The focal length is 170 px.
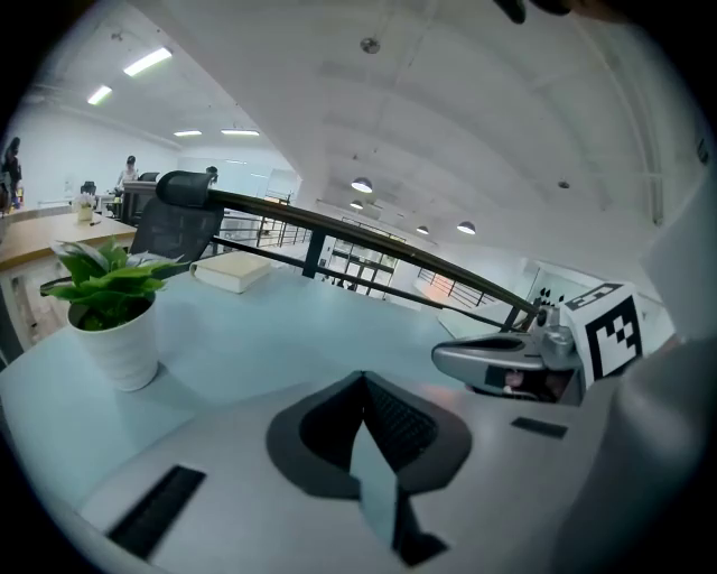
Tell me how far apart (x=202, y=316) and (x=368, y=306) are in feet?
1.58

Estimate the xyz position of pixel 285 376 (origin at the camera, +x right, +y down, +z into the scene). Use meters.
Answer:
(-0.106, 0.129, 0.220)

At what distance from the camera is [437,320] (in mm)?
719

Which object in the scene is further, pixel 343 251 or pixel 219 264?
pixel 343 251

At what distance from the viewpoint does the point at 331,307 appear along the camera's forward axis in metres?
0.49

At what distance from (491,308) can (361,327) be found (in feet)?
10.75

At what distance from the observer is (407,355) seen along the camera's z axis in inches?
14.97

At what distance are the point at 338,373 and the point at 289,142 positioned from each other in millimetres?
3869

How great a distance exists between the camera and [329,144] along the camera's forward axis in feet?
12.75

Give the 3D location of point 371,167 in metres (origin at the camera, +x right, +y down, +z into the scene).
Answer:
(0.423, -3.765, 4.626)

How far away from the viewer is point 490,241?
4.38 m

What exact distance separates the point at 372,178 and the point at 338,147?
1.69 m

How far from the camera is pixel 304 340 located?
0.31 metres

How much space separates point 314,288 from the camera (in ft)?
1.92

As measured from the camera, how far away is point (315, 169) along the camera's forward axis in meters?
4.42

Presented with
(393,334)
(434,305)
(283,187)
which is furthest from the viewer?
(283,187)

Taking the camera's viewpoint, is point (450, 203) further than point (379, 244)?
Yes

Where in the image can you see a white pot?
[112,344]
